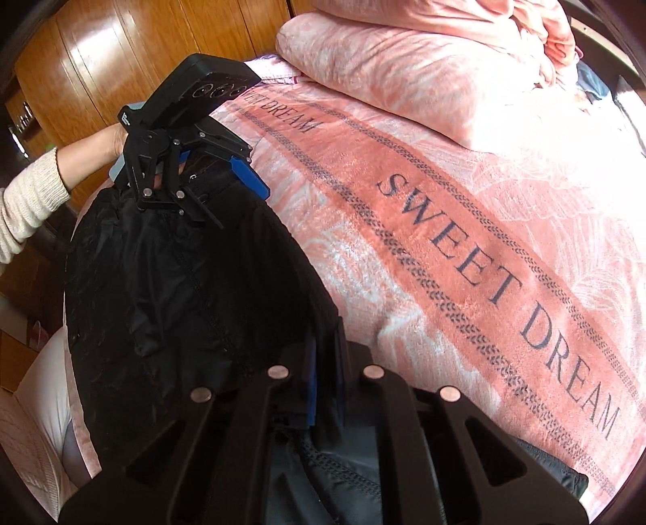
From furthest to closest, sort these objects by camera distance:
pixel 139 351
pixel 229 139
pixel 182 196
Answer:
pixel 229 139 > pixel 139 351 > pixel 182 196

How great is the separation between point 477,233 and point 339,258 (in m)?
0.145

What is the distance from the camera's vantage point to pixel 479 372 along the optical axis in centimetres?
15.2

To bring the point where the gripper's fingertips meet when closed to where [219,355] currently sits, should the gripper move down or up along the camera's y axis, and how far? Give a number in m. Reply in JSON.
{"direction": "down", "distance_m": 0.038}

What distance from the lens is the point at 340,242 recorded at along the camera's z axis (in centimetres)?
23.2

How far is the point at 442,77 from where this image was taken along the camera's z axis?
23.3 cm

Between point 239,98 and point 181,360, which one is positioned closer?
point 181,360

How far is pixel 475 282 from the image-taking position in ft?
0.626

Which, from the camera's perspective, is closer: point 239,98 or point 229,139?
point 229,139

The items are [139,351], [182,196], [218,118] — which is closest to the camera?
[182,196]

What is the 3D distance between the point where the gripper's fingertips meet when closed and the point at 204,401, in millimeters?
78

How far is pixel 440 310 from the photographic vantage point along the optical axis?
18.5 centimetres

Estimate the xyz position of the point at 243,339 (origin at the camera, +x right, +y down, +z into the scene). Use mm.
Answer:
(-65, 60, 186)

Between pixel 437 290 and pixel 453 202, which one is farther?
pixel 453 202

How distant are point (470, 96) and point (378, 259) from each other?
0.840 feet

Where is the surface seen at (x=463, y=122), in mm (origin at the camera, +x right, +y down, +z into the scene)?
(185, -190, 251)

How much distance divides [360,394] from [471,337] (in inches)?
5.57

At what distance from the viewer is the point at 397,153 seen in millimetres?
291

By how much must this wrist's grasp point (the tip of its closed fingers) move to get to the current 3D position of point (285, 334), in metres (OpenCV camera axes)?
(-0.030, 0.015, 0.047)

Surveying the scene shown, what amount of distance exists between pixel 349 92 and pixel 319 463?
0.517 metres

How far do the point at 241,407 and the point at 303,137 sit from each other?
0.372m

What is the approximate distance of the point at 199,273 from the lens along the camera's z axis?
0.731 feet

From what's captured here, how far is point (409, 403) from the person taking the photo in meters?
0.063

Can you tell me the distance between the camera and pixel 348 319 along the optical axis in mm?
197

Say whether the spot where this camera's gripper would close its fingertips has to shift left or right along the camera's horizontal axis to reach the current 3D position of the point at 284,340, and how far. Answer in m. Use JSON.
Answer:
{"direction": "left", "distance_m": 0.030}

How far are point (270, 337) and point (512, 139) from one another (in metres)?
0.420

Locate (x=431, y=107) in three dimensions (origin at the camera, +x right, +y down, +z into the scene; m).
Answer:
(0.147, -0.218, 0.268)
